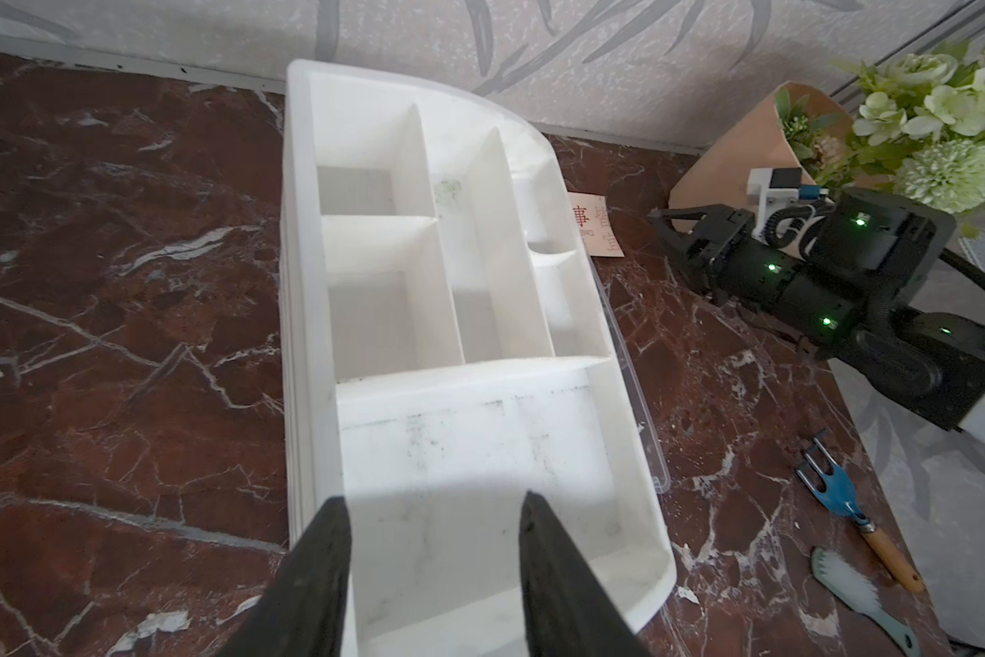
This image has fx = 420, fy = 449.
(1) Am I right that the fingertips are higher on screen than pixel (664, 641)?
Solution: yes
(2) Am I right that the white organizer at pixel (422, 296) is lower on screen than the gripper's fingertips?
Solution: no
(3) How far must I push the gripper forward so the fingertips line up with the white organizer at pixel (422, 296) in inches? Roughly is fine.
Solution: 5
